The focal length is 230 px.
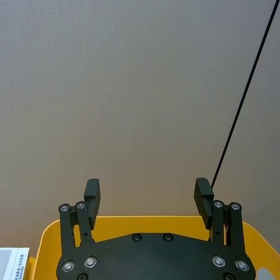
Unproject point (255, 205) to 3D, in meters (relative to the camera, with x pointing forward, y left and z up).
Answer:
(0.364, -0.182, -0.104)

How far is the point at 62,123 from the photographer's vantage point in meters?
0.244

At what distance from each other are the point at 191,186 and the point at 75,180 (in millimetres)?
158

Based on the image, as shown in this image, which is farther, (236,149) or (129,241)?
(236,149)

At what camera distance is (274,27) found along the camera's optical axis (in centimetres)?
25.0

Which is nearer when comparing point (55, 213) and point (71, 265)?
point (71, 265)

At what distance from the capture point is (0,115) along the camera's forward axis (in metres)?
0.227

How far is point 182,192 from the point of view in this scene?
0.323 m

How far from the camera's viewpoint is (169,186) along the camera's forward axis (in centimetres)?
31.3

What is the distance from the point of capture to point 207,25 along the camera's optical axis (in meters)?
0.234

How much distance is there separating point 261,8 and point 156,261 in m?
0.262

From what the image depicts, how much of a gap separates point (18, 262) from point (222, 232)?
0.702 ft

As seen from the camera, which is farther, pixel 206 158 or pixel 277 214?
pixel 277 214

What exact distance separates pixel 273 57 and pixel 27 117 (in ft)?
0.920

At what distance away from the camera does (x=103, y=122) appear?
25.4 centimetres

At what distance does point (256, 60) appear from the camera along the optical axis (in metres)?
0.262

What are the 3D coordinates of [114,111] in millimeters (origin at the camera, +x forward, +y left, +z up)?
(251, 29, 32)

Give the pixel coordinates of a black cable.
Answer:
(239, 109)
